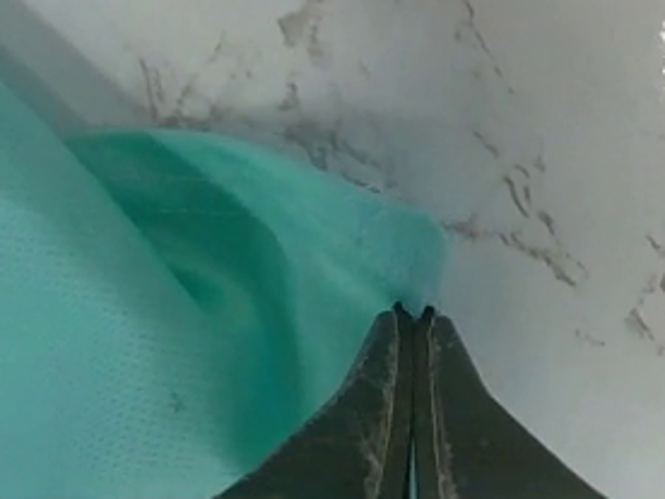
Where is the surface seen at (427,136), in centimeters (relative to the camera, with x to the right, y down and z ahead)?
(1.6, -1.9, 16.0)

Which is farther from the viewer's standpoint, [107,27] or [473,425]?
[107,27]

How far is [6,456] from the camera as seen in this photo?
0.584ft

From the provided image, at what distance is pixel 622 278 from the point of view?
0.158 meters

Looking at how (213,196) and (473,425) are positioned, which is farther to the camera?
(213,196)

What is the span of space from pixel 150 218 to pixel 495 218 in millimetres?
61

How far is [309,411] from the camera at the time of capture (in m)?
0.166

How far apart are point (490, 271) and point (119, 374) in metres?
0.065

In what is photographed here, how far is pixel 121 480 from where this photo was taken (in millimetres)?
164

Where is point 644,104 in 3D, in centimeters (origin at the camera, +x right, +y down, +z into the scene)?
(5.1, -2.4, 15.0)

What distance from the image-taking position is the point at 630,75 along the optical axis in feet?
0.490

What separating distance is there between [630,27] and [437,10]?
32 millimetres

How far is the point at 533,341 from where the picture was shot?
0.165m

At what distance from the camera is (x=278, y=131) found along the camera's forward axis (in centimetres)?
16.6

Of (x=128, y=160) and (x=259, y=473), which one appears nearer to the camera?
(x=259, y=473)

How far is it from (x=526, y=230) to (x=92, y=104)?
3.17 inches

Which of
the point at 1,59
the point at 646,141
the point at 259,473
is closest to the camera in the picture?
the point at 259,473

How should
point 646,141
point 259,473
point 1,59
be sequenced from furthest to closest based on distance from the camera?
point 1,59 → point 646,141 → point 259,473

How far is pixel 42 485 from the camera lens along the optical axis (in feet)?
0.573

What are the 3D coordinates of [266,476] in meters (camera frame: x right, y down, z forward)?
(-0.006, 0.020, 0.087)

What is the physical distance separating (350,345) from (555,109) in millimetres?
53

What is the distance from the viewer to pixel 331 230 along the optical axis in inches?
6.29
